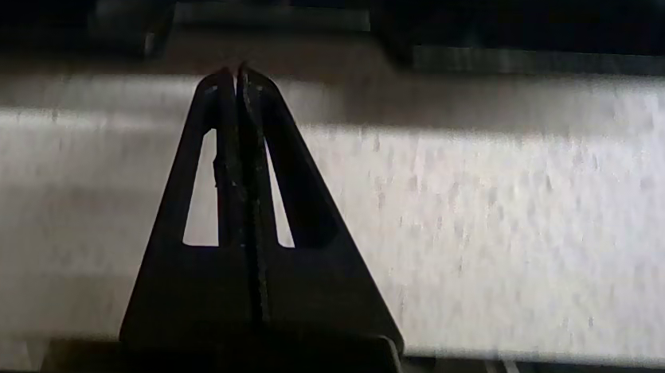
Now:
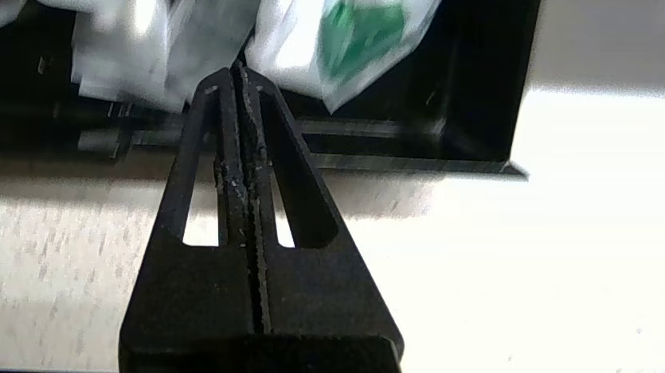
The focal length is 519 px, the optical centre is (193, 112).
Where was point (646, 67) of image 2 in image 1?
out of view
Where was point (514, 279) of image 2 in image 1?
out of view
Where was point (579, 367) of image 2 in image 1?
out of view
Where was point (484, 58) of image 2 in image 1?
out of view
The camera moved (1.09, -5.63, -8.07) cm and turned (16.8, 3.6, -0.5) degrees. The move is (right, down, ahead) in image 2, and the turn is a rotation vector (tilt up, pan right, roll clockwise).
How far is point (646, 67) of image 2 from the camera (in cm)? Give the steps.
In image 1: out of view, so can't triangulate
Depth ≈ 21.2 cm
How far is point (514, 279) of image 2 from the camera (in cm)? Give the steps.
In image 1: out of view, so can't triangulate
Depth ≈ 23.2 cm
